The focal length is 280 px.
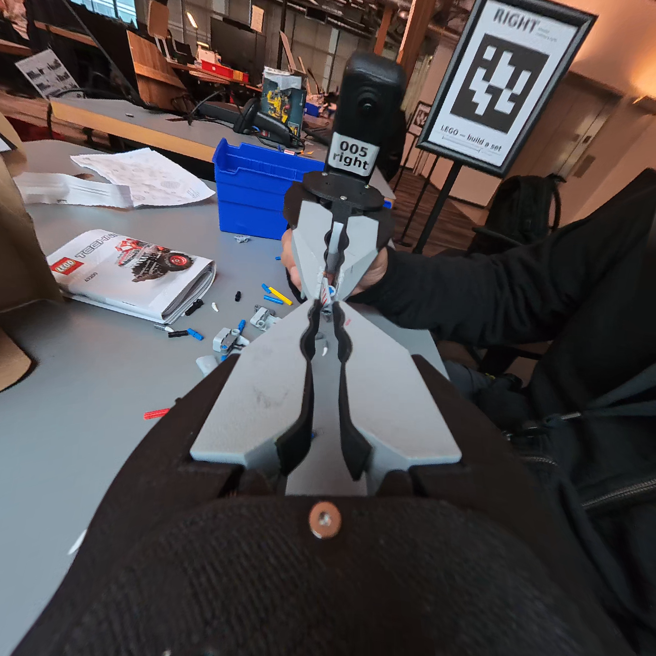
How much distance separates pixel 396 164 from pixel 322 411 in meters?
3.36

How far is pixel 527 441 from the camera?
0.923 feet

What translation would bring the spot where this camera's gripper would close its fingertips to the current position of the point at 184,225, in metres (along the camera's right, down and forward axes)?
(-0.225, -0.146, 0.280)

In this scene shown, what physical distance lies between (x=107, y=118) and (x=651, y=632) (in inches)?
39.26

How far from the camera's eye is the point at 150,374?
8.69 inches

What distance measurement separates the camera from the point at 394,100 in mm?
194

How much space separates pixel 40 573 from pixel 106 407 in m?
0.09

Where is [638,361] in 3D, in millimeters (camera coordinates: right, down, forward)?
(271, 30, 241)

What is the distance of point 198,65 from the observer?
404.1cm

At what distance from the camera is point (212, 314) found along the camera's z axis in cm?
29.3

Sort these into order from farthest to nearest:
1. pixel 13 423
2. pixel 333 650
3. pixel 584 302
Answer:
1. pixel 584 302
2. pixel 13 423
3. pixel 333 650

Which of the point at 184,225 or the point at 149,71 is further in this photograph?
the point at 149,71

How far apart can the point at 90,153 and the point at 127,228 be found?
361 mm

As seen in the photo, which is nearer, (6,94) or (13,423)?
(13,423)

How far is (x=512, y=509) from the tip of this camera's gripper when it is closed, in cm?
11.6

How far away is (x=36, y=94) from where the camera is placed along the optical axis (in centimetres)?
246.7

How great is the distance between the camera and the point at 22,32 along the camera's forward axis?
3046 mm

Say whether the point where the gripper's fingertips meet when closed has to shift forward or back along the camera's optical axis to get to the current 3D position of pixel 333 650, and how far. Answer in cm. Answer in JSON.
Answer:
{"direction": "back", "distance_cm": 11.5}

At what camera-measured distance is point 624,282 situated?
0.27m

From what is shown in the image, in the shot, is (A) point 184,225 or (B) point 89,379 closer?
(B) point 89,379

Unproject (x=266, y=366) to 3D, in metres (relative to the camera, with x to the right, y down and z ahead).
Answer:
(-0.020, 0.013, 0.090)

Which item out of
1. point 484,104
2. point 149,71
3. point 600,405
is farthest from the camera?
point 149,71

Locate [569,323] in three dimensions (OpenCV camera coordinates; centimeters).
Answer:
(27.4, -0.5, 31.3)

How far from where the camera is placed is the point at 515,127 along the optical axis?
2.186ft

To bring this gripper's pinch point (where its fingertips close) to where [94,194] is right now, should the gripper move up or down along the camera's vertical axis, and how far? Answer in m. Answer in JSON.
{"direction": "up", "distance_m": 0.176}

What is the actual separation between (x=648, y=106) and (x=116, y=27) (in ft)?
19.43

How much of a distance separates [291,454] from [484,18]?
95.0cm
